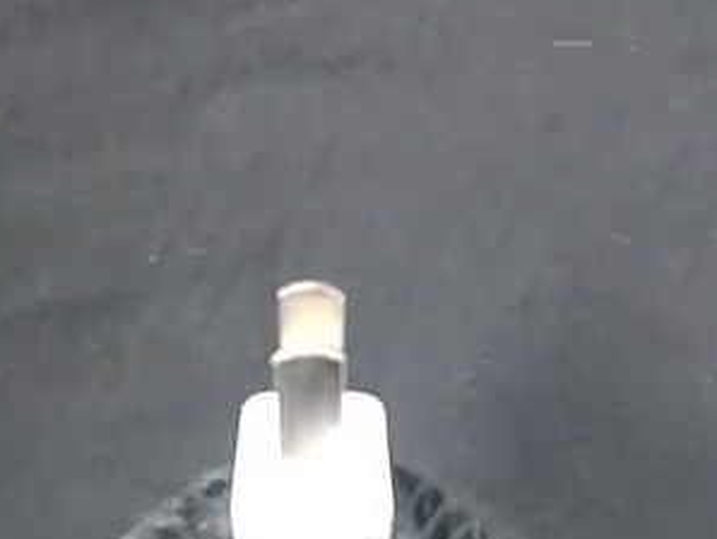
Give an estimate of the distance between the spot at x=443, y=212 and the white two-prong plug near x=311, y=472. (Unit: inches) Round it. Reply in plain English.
Roughly 3 inches.
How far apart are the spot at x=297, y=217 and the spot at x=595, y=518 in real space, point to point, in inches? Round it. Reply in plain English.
It comes to 3 inches.
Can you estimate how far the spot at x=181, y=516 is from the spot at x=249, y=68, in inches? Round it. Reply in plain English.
They're about 3 inches apart.
